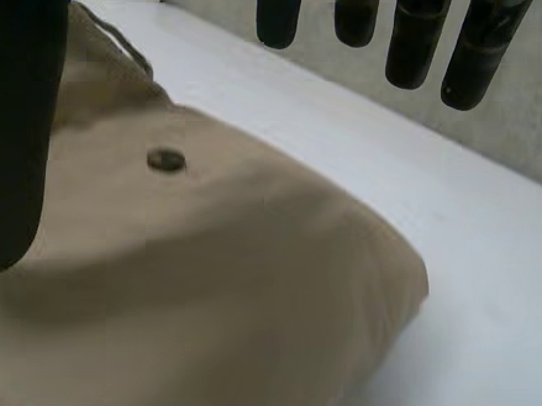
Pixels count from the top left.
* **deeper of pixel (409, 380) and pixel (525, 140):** Pixel (525, 140)
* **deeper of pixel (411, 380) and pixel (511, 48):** Pixel (511, 48)
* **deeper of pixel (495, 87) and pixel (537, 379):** Pixel (495, 87)
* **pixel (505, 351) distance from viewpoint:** 291mm
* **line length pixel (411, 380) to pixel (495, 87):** 450mm
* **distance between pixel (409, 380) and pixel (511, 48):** 464mm
